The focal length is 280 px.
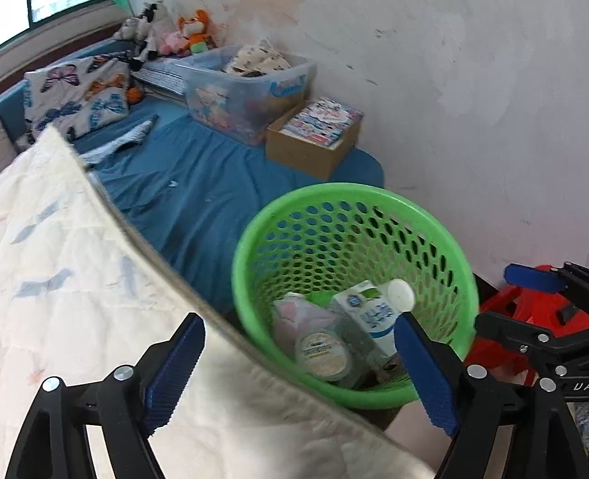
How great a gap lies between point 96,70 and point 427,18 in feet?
4.648

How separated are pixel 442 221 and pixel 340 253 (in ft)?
2.076

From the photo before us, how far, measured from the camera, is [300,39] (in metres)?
0.799

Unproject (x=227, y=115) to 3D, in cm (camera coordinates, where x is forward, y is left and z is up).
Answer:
(83.7, 21.8, 40.4)

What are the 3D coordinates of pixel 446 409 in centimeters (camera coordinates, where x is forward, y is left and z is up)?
(6.2, -4.4, -5.0)

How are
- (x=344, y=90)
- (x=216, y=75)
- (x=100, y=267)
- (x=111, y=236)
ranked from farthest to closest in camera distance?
(x=344, y=90) → (x=216, y=75) → (x=111, y=236) → (x=100, y=267)

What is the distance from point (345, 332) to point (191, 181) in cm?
61.7

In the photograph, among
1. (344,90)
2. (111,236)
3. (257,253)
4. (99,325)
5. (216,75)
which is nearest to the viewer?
(99,325)

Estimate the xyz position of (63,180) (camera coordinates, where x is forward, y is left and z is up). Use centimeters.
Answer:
(27.9, 31.5, 8.1)

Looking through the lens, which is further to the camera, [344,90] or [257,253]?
[344,90]

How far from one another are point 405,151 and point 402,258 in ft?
1.915

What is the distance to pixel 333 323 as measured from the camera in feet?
1.078

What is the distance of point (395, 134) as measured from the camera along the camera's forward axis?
821 mm

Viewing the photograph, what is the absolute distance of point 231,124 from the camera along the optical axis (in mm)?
855

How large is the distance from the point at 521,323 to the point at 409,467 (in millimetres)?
123

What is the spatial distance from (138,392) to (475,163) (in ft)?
2.957

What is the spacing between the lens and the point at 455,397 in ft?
0.204

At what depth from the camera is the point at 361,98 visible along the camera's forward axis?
2.681 feet

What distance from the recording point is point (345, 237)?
0.414m

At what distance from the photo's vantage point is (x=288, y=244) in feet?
1.235

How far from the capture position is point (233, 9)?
0.848m
